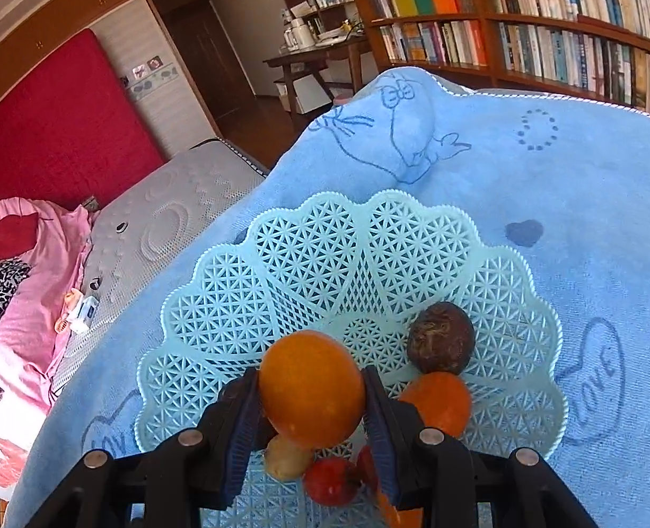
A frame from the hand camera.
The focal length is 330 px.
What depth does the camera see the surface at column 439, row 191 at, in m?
0.266 m
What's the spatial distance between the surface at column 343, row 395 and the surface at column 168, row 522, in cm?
6.4 cm
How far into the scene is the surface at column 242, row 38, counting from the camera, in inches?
153.1 in
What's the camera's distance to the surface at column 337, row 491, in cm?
12.7 cm
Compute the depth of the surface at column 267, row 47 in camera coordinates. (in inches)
133.5 in
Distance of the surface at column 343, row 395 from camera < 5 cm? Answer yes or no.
no
